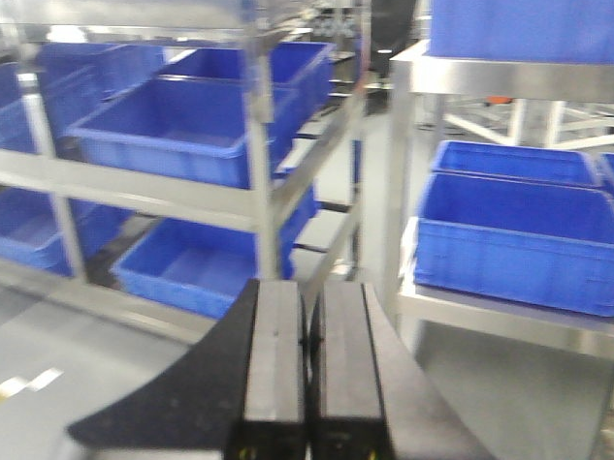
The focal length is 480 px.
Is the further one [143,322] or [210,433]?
[143,322]

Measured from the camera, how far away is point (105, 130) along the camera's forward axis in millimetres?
1286

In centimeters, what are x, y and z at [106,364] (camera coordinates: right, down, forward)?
(-60.5, 40.5, 146.1)

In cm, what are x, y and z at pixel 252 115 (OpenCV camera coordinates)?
(-10.6, -22.2, 92.3)

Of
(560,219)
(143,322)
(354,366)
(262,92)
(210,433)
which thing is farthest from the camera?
(143,322)

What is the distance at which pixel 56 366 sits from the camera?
57.96 inches

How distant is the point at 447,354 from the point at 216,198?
86.2cm

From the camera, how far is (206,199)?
1124 millimetres

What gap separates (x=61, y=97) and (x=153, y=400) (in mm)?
1516

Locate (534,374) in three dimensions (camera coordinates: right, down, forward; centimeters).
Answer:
(64.6, 41.0, 141.9)

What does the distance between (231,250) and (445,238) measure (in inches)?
32.26

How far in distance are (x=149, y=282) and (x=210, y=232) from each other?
0.29 meters

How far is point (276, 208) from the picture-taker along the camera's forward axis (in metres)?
1.11

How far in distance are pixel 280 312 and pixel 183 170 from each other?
1.08m

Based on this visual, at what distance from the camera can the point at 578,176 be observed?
4.280 ft

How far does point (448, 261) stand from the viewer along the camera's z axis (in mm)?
1018

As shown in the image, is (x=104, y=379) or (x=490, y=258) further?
(x=104, y=379)

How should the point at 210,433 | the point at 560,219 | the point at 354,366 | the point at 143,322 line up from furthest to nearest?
1. the point at 143,322
2. the point at 560,219
3. the point at 354,366
4. the point at 210,433

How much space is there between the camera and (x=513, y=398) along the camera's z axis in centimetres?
141.5

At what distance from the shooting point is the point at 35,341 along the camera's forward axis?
5.086ft

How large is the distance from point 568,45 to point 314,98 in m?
0.76

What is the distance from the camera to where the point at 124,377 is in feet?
4.66

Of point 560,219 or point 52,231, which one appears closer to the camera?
point 560,219
